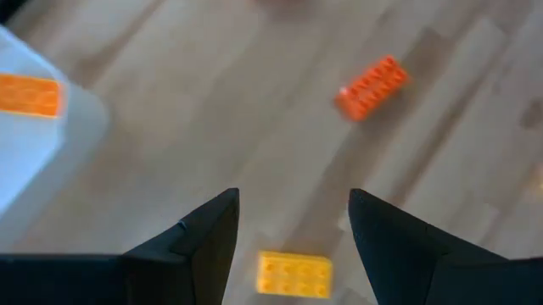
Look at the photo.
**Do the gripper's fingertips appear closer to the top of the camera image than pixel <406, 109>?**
no

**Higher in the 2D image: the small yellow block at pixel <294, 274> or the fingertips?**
the fingertips

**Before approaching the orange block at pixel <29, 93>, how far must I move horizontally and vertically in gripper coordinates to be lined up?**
left: 21.4 cm, up: 2.6 cm

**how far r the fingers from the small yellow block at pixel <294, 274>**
15.7 cm

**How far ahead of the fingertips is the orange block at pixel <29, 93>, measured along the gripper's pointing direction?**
13.3 cm

